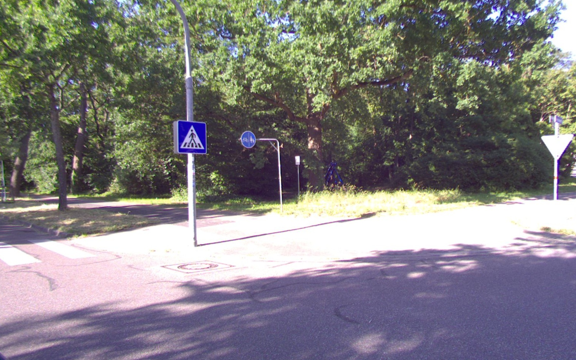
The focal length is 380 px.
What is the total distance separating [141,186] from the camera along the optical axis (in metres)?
29.1

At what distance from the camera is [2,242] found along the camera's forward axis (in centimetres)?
1073

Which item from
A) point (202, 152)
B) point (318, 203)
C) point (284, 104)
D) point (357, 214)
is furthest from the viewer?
point (284, 104)

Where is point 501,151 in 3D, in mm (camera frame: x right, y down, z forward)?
(14979, -1915, 26091)

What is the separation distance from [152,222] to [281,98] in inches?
379

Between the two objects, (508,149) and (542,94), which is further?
(542,94)

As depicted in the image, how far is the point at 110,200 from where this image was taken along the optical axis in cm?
2696

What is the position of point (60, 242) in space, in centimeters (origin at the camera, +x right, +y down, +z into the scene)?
(-620, 165, 1070)

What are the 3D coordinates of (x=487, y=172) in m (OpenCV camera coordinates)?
(13.67, -0.52, 25.59)

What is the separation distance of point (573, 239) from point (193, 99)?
16016mm

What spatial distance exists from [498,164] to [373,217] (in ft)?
57.1

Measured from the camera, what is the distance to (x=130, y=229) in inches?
498

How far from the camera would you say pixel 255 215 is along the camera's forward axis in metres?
15.2

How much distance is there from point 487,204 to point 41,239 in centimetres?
1767

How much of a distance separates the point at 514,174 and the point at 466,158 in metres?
3.20

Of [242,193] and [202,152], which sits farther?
[242,193]

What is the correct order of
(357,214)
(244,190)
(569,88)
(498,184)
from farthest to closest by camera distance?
(569,88)
(498,184)
(244,190)
(357,214)

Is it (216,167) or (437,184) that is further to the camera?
(437,184)

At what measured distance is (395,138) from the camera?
4088 cm

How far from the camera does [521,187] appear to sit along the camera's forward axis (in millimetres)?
26584

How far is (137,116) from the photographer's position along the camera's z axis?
22.7 meters

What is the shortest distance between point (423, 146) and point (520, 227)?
22.0 m

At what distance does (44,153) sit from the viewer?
36472 mm
